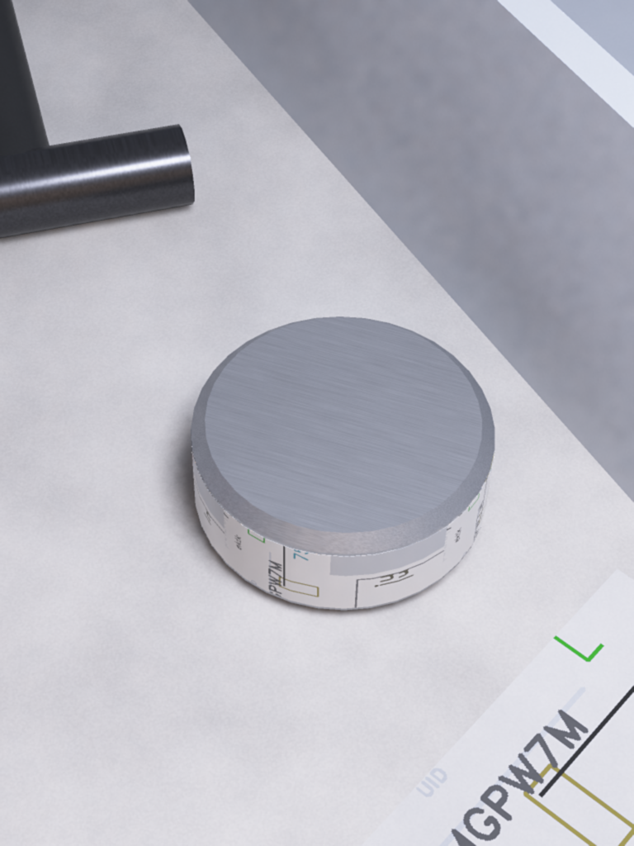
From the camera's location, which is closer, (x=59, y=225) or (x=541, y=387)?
(x=541, y=387)

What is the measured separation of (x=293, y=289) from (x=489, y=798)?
0.614ft

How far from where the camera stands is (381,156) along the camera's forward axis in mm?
550

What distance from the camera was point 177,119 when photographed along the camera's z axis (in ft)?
1.968

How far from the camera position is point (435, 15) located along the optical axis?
19.04 inches

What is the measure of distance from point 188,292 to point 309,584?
130mm

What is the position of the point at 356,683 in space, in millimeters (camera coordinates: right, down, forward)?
(11, 70, 457)

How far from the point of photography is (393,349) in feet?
1.595

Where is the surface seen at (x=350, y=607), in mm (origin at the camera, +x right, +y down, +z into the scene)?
(9, 51, 466)

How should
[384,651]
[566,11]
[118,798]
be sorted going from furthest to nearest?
[566,11] → [384,651] → [118,798]

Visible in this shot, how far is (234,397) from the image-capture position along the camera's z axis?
18.65 inches

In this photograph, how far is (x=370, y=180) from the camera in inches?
22.26

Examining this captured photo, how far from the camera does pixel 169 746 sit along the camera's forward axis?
1.457 feet

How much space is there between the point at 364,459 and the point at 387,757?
80mm

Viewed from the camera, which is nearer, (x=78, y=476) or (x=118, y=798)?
(x=118, y=798)

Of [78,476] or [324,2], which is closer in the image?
[78,476]

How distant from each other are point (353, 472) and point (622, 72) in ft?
0.414

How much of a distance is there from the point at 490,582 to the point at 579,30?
153 mm

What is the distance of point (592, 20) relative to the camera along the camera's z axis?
0.635m

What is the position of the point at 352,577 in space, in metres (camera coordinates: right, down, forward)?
(0.010, 0.041, 0.454)

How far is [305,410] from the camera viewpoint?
0.471 meters

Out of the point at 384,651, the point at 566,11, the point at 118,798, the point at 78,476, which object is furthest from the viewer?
the point at 566,11

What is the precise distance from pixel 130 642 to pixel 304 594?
5.0 centimetres
